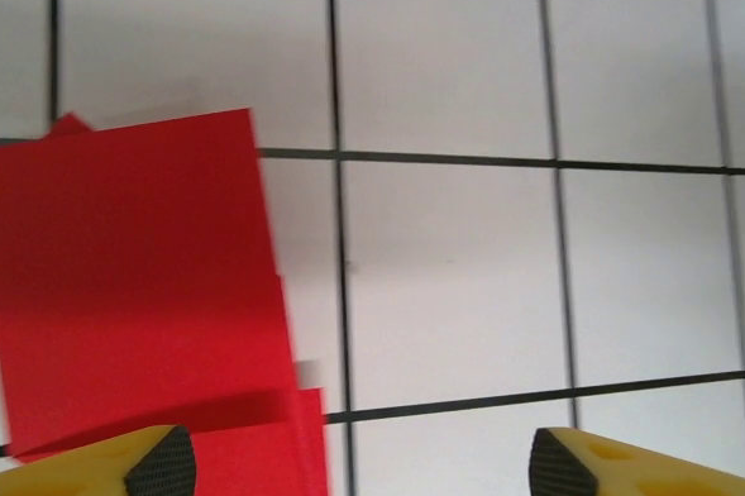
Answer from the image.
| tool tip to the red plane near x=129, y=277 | 4.5 inches |
